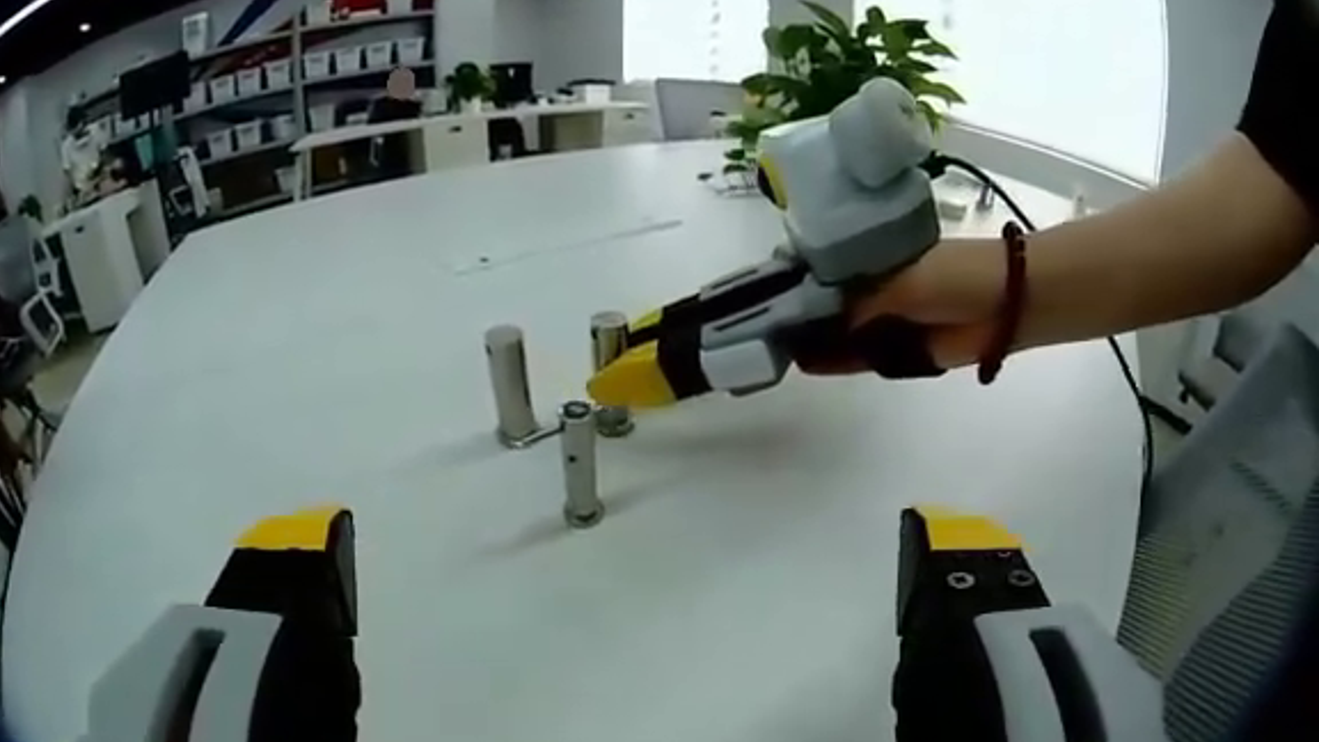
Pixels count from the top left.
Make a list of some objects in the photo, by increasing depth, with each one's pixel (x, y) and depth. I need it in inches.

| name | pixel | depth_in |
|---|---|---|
| silver metal cylinder | [582, 507] | 7.9 |
| silver metal cylinder | [607, 330] | 9.5 |
| silver metal cylinder | [518, 427] | 9.7 |
| green potted plant | [816, 65] | 29.4 |
| white desk | [443, 143] | 106.7 |
| green potted plant | [468, 85] | 124.1 |
| white storage bin | [278, 74] | 144.6 |
| white storage bin | [346, 60] | 159.7 |
| white storage bin | [413, 49] | 174.6 |

